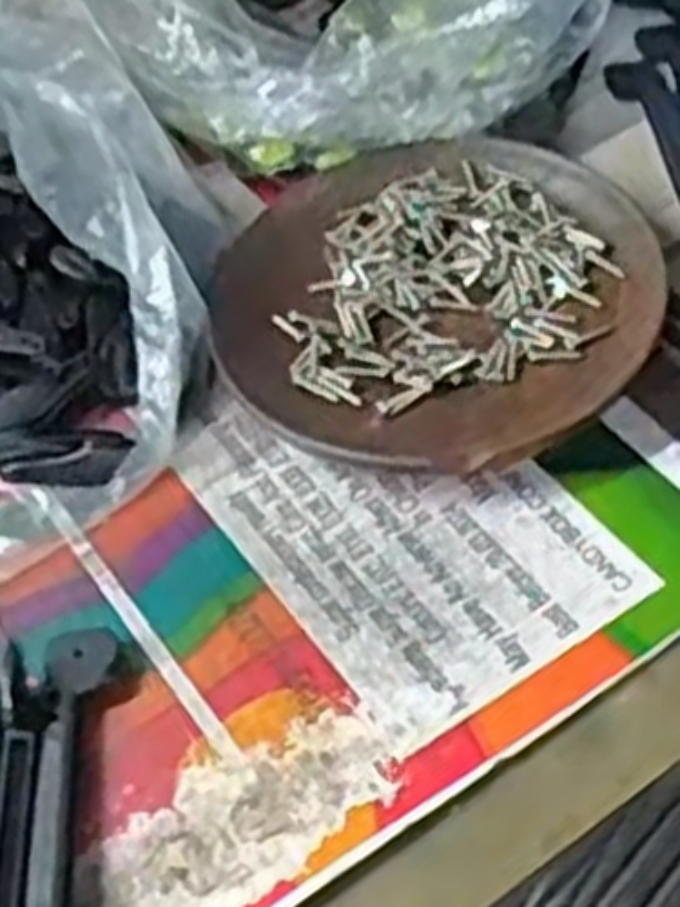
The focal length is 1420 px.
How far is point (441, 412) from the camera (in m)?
0.37
